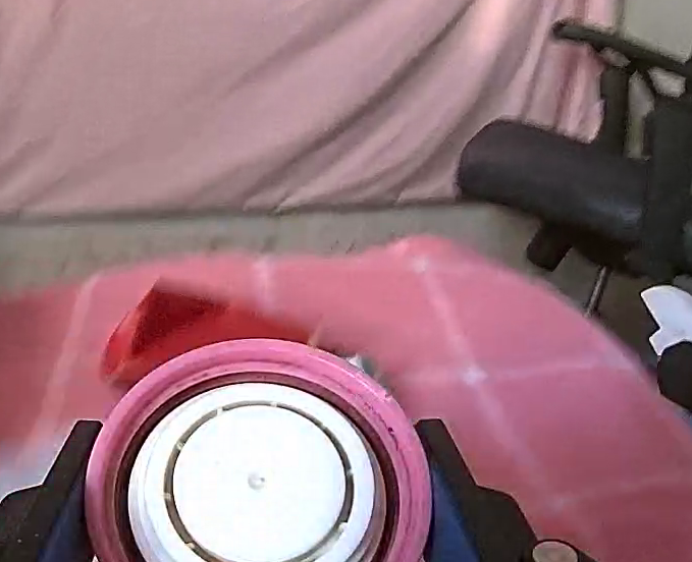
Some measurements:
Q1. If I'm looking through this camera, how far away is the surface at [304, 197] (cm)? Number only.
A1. 125.7

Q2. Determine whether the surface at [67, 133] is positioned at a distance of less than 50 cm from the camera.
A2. no

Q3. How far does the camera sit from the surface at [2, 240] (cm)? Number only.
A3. 116.4

